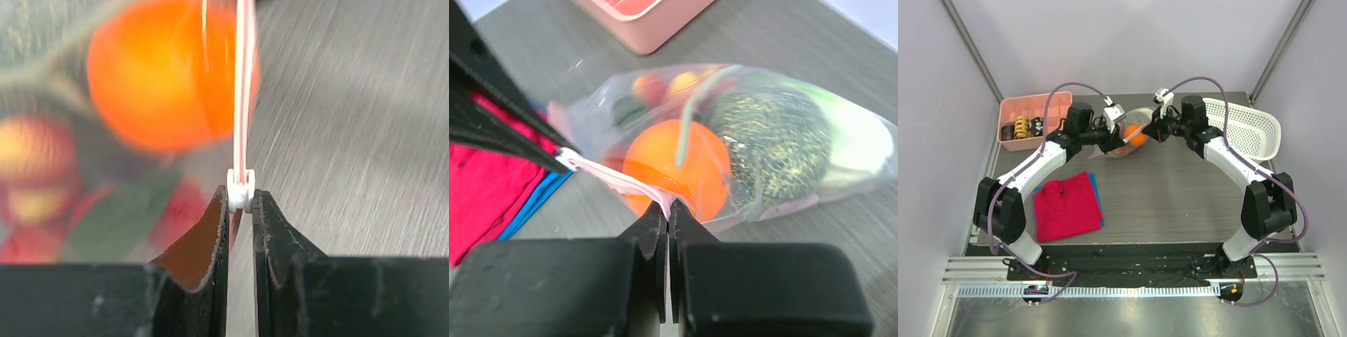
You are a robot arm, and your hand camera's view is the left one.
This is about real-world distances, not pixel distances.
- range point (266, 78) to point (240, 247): 15.2 cm.
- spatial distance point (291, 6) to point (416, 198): 21.3 cm.
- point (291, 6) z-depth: 37.9 cm.
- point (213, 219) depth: 11.5 cm.
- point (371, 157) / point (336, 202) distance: 5.3 cm.
